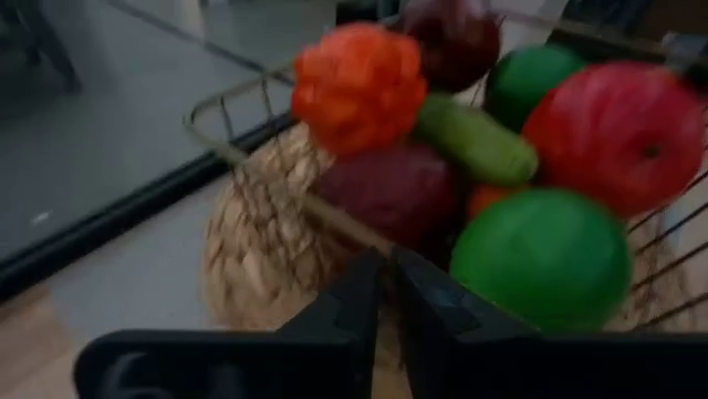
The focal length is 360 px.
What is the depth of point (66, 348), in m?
0.225
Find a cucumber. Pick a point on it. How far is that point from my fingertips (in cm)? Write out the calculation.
Where the fingertips would meet: pixel (389, 265), depth: about 11.0 cm
Cucumber: pixel (477, 140), depth: about 19.2 cm
Forward = object depth - fingertip depth = 19.2 - 11.0 = 8.2 cm
Right of the fingertips: about 5.5 cm
Down from the fingertips: about -5.3 cm
Total distance = sqrt(forward^2 + right^2 + down^2) = sqrt(8.2^2 + 5.5^2 + (-5.3)^2) = 11.2 cm
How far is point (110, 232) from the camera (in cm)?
28.5
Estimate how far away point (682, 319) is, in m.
0.242
